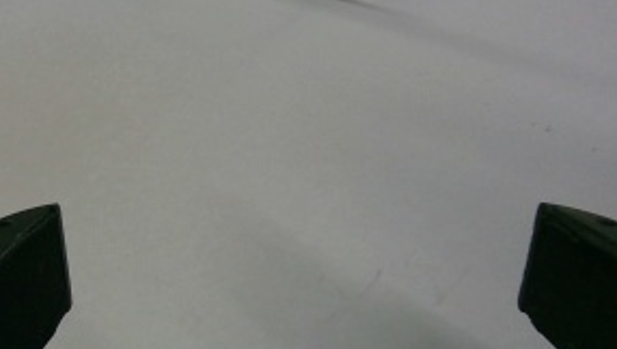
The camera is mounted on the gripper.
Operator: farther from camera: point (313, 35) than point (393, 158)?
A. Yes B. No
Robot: A
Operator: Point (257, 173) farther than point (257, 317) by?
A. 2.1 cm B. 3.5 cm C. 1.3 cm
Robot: B
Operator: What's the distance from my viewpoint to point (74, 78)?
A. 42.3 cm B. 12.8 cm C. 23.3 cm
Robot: C
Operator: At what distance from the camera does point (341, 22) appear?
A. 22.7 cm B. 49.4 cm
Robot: A
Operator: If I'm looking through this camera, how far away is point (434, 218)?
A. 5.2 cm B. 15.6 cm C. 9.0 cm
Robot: B
